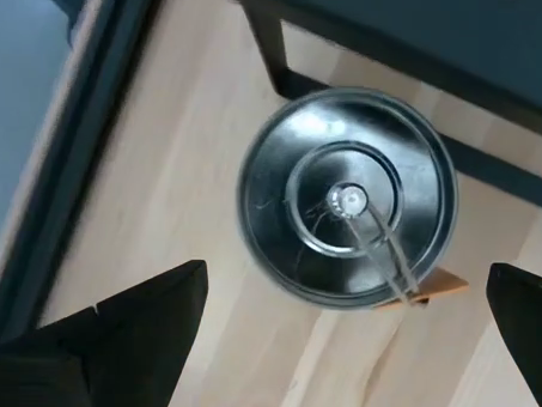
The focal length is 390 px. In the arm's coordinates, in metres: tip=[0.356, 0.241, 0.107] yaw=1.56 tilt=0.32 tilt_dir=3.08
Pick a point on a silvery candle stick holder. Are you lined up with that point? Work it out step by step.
Silvery candle stick holder: at (347, 198)
Going straight down, the gripper lands at: (337, 263)
Error right in the image ≈ 0.003 m
Error up in the image ≈ 0.023 m
Image right, in the arm's axes = (cos(yaw), sin(yaw)) = (cos(1.56), sin(1.56)) = (0.011, 1.000)
Image up, in the arm's axes = (-sin(yaw), cos(yaw)) = (-1.000, 0.011)
Move = error right * image right + error up * image up = 0.003 * (0.011, 1.000) + 0.023 * (-1.000, 0.011) = (-0.023, 0.003) m
Goal = tip + move = (0.356, 0.241) + (-0.023, 0.003) = (0.333, 0.244) m
Length of the move = sqrt((-0.023)^2 + 0.003^2) = 0.023 m
Lined up (within 0.02 m)? 0.023 >= 0.02, so no
